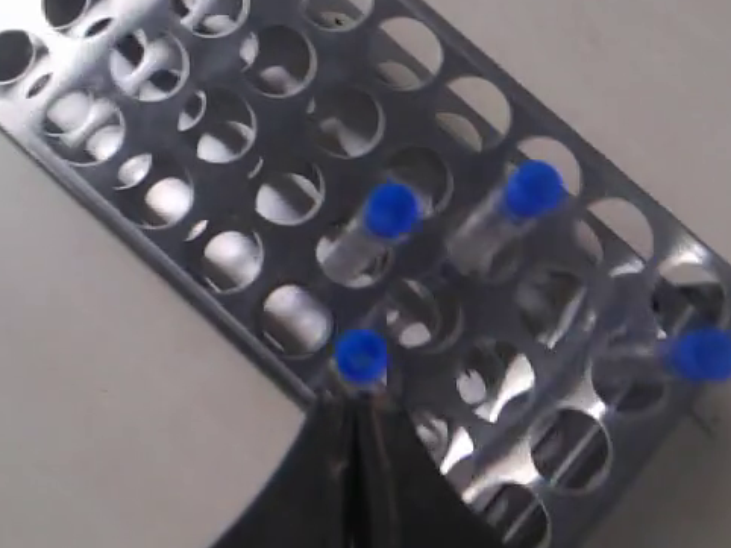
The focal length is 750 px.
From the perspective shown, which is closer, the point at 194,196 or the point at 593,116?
the point at 194,196

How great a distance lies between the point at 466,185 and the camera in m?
0.212

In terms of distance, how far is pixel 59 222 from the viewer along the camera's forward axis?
288mm

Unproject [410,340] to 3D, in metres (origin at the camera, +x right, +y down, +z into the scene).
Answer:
(0.012, 0.019, 0.208)

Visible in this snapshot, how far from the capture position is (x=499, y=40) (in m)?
0.303

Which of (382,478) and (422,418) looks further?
(422,418)

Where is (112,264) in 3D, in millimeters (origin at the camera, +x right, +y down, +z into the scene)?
(-97, -4, 288)

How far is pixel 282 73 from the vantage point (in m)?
0.217

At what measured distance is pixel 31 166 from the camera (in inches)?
11.41

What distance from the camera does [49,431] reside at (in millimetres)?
282

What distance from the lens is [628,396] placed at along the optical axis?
20.6 centimetres

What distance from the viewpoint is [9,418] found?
28.2 centimetres

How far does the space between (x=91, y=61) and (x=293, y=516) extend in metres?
0.173

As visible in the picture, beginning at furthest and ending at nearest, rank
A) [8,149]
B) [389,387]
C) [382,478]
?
[8,149], [389,387], [382,478]

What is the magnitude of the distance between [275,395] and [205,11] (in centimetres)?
14.1

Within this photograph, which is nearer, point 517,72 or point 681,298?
point 681,298

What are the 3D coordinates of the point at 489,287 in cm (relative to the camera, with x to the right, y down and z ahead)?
(3.4, 0.4, 20.8)

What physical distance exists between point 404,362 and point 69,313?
14.8cm

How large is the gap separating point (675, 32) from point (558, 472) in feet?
0.645

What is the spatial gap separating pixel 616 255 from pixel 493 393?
0.052m

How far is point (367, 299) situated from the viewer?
20.7 cm

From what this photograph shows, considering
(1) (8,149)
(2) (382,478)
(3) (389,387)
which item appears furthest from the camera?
(1) (8,149)

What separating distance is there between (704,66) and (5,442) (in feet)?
1.014
